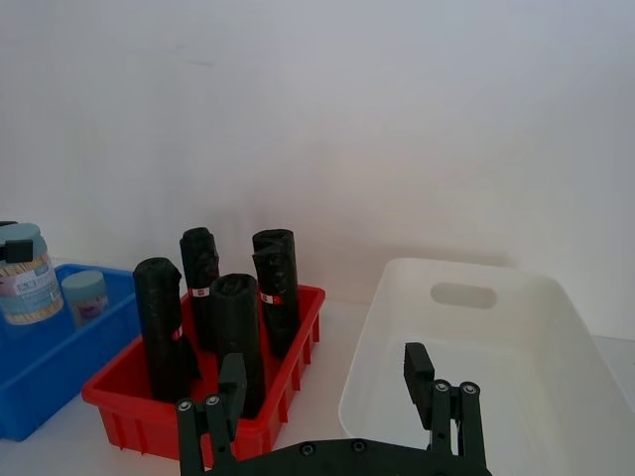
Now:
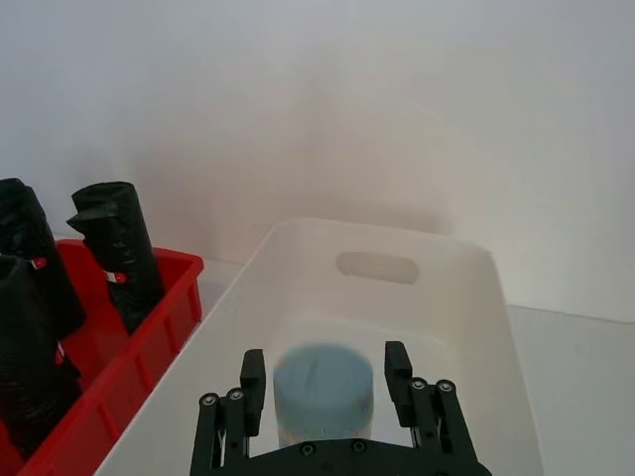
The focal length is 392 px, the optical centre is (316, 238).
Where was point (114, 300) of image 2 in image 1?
[267, 318]
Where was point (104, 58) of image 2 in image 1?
[248, 142]
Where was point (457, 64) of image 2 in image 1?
[519, 145]
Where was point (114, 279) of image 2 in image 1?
[271, 301]
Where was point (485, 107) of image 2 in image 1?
[541, 175]
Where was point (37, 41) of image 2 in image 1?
[198, 131]
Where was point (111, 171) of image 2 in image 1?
[237, 225]
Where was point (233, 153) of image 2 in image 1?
[341, 210]
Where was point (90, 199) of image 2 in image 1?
[264, 241]
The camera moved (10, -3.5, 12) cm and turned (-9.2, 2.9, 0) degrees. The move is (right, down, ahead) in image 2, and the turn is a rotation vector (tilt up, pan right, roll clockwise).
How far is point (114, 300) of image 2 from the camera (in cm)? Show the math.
In image 1: (267, 318)
Lens distortion: small
Without the rotation = (267, 318) rotated by (9.2, -2.9, 0) degrees = (248, 254)
Parallax in x = 248 - 114 = 134 px
Pixels from centre = 248 - 316 = -68 px
Depth = (focal length * move right - pixels from centre * move ahead) / parallax = (392 * 10 - (-68) * 12) / 134 = (3920 - (-816)) / 134 = 4736 / 134 = 35.3 cm
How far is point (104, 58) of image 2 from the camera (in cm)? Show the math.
In image 1: (248, 142)
Lens distortion: small
Without the rotation = (248, 142) rotated by (9.2, -2.9, 0) degrees = (223, 70)
Parallax in x = 223 - 104 = 119 px
Pixels from centre = 223 - 316 = -93 px
Depth = (focal length * move right - pixels from centre * move ahead) / parallax = (392 * 10 - (-93) * 12) / 119 = (3920 - (-1116)) / 119 = 5036 / 119 = 42.3 cm
